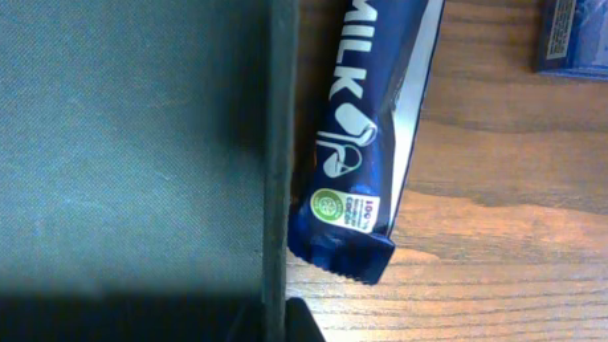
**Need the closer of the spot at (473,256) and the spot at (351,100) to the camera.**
the spot at (351,100)

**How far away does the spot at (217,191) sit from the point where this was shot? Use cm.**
14.4 centimetres

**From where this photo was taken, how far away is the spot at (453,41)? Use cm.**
15.0 centimetres

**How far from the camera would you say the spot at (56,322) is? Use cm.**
14.5 centimetres

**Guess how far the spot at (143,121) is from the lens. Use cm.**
13.9 centimetres

